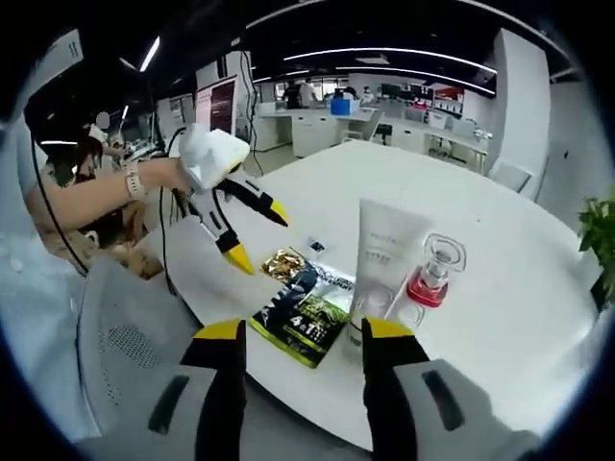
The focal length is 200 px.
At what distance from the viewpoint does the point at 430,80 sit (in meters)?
3.223

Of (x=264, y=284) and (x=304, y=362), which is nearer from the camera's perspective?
(x=304, y=362)

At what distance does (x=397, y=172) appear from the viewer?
0.683 metres

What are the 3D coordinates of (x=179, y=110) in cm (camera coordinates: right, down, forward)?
(-321.2, -307.1, 377.5)

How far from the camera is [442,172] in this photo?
2.310 ft

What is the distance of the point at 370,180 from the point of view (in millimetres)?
626

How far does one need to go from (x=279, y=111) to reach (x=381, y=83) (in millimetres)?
2995

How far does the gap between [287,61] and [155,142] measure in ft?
15.832

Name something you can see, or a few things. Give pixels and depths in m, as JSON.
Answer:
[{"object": "red-based bottle", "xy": [432, 272], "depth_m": 0.136}]

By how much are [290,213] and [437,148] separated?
446.7cm

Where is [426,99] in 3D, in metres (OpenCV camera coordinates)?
(2.721, -2.959, 3.238)

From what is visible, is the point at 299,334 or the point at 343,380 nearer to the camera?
the point at 343,380

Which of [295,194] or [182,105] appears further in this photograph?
[182,105]

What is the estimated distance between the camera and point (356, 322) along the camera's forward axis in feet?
0.559

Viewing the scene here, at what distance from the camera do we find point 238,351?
77 millimetres

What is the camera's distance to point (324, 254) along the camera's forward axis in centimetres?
37.0

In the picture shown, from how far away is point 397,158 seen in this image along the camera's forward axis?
819 millimetres

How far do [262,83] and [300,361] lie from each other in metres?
5.901
